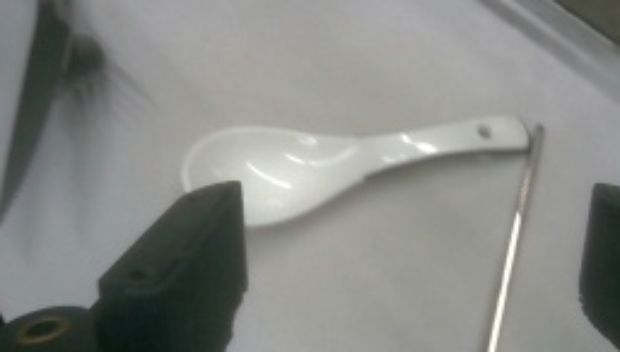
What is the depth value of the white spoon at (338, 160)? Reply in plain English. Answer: The estimated depth of the white spoon at (338, 160) from the camera is 20.9 centimetres.
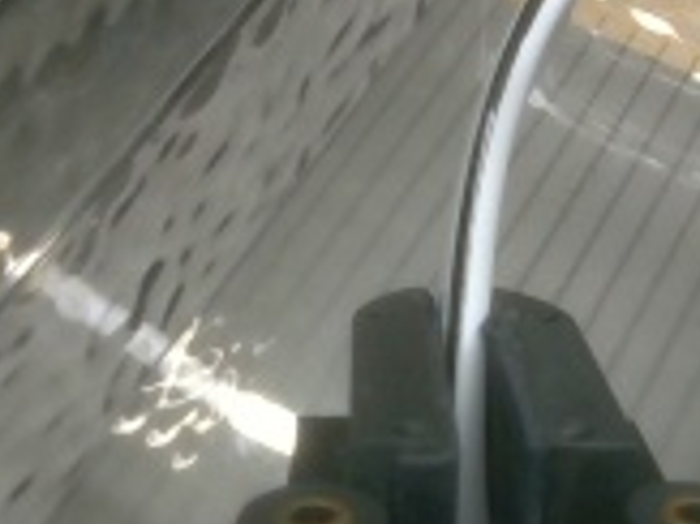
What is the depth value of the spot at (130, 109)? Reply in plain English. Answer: The estimated depth of the spot at (130, 109) from the camera is 26.1 centimetres.
